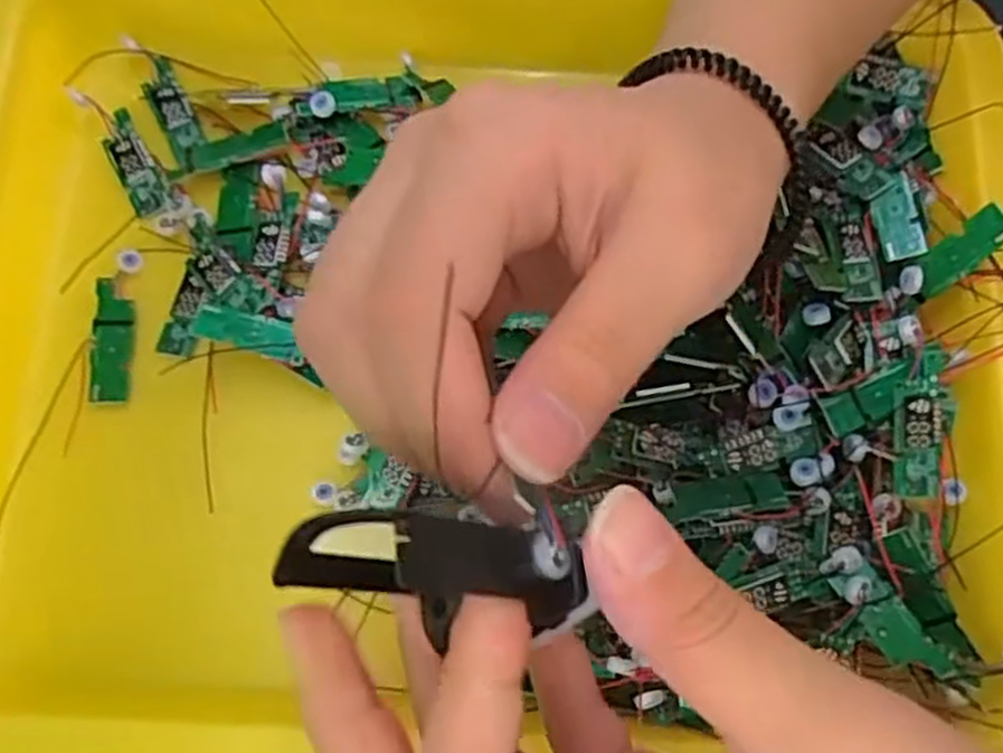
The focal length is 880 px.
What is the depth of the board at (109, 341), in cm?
28.1
